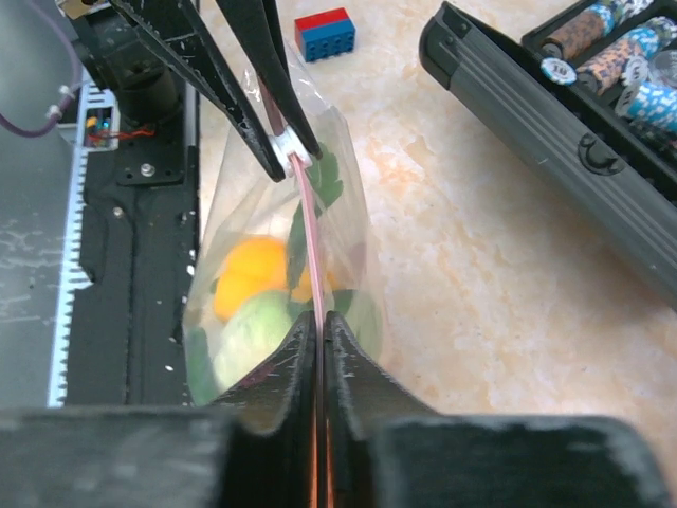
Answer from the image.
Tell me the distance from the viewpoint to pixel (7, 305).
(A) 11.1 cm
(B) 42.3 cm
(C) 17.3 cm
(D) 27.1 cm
B
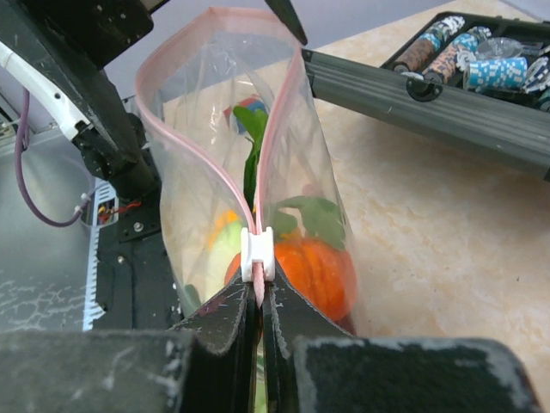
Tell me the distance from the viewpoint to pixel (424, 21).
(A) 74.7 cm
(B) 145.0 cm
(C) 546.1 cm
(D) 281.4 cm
A
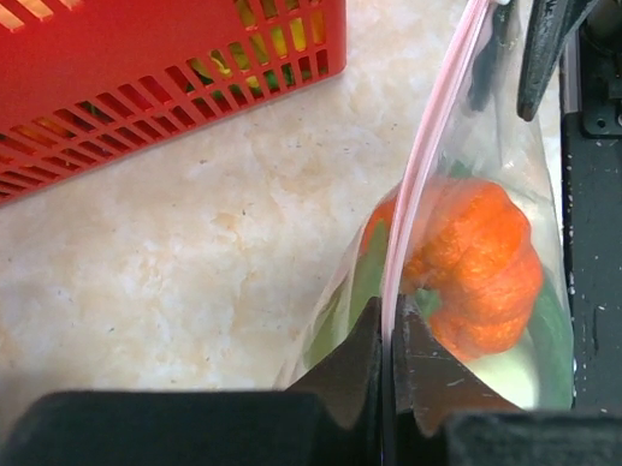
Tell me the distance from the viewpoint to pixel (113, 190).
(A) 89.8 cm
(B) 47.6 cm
B
